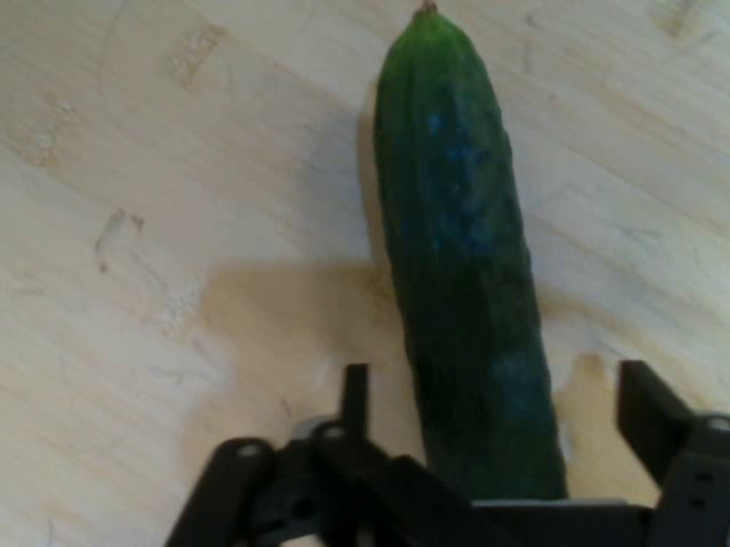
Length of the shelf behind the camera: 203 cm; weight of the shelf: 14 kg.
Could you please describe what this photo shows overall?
A dark green cucumber lies on a pale wooden surface that has some scuffs and marks. The black jaws of a gripper reach in from the bottom edge, on either side of the cucumber. Soft shadows fall across the wood.

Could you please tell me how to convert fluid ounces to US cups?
Divide the number of US fluid ounces by 8 to get US cups.

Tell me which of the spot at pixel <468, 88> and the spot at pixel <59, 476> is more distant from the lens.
the spot at pixel <59, 476>

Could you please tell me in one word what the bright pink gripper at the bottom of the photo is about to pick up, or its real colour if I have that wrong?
Black

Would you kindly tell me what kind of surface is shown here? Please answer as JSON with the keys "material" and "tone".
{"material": "wood", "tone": "light"}

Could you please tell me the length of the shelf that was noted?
203 cm

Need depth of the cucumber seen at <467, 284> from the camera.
180 millimetres

